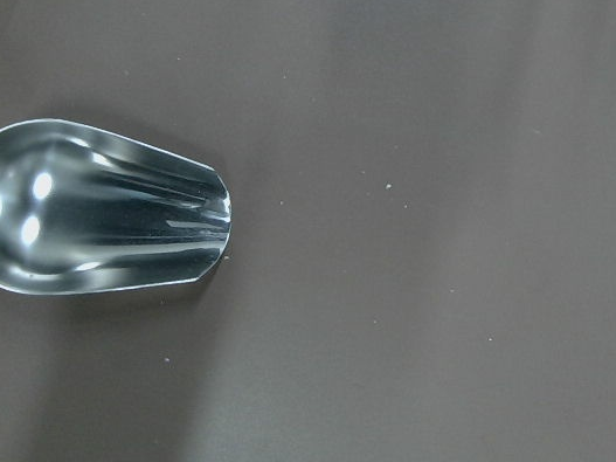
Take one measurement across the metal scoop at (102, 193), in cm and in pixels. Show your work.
Actual span ~ 9.7 cm
Endpoints: (102, 129), (102, 292)
Span in pixels = 292 - 129 = 163 px
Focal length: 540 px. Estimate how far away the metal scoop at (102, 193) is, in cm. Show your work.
Distance from the camera = focal length * actual span / span in pixels = 540 * 9.7 / 163 = 32.1 cm
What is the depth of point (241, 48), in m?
0.358
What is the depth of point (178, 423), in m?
0.334
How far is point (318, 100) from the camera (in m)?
0.360
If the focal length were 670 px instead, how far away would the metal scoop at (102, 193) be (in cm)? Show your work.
Distance from the camera = focal length * actual span / span in pixels = 670 * 9.7 / 163 = 39.9 cm
